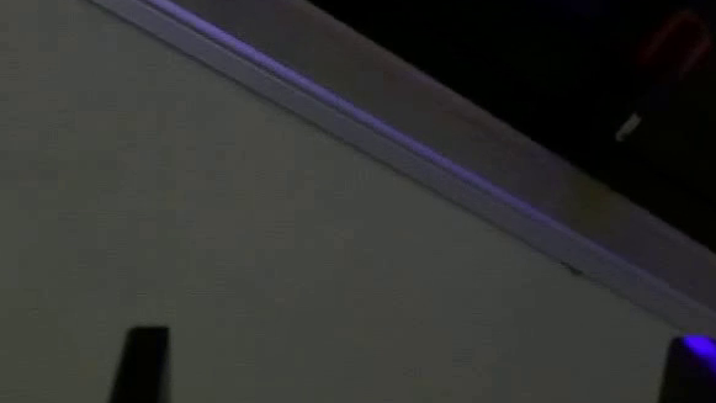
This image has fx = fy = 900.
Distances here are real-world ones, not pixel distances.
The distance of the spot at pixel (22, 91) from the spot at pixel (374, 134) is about 17.4 centimeters.
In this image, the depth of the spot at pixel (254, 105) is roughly 44.8 centimeters.
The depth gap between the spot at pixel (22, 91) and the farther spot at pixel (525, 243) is 8.9 centimeters.
